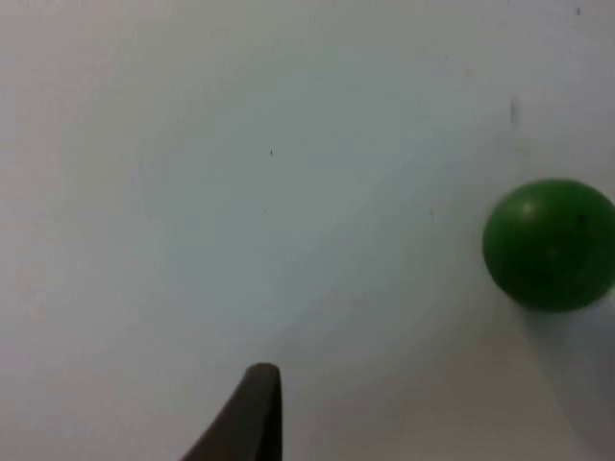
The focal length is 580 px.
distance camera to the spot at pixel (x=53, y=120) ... 233 mm
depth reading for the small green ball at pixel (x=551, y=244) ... 170 mm
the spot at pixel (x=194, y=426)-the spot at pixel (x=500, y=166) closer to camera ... the spot at pixel (x=194, y=426)
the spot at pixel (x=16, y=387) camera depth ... 197 mm
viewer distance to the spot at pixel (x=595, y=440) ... 191 mm
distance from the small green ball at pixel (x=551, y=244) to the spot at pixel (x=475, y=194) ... 55 mm
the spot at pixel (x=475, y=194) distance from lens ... 221 mm
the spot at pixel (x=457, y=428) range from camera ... 192 mm
